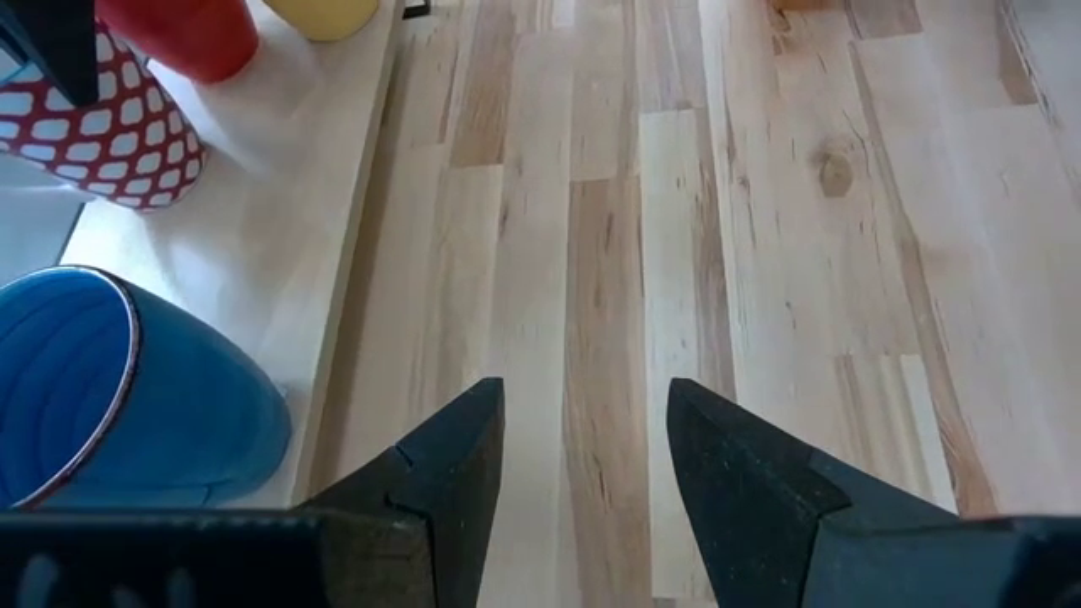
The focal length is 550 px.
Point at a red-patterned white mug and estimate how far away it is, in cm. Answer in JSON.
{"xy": [119, 146], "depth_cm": 29.6}
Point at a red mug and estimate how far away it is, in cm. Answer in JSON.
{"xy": [196, 34], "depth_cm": 34.0}
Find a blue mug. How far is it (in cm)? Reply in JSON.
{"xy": [144, 414], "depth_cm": 17.3}
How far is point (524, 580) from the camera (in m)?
0.258
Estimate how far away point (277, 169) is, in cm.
33.3
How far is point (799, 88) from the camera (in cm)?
33.8
